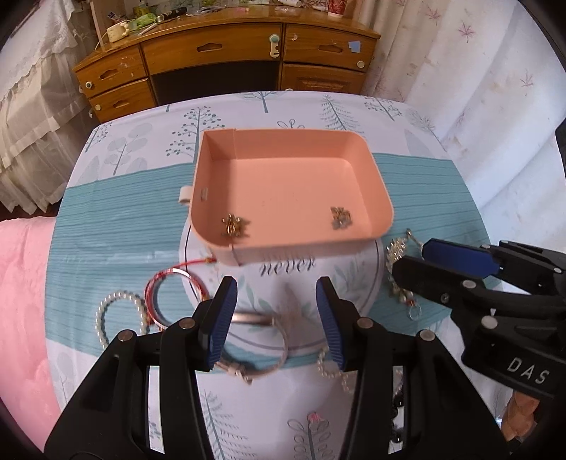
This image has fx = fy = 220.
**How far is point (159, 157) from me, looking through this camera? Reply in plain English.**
I'd estimate 9.8in.

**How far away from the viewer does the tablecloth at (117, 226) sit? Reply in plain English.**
Looks like 7.9in.

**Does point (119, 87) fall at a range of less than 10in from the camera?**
no

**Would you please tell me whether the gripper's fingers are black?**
Yes, they are black.

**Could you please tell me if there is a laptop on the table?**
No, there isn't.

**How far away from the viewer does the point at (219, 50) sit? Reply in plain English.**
Approximately 21.4in.

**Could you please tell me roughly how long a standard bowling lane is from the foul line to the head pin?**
A standard bowling lane is about 18.3 metres (60 feet) from the foul line to the head pin.

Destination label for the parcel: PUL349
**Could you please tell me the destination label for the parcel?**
It is PUL349.

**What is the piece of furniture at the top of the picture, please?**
It is a wooden cabinet with drawers.

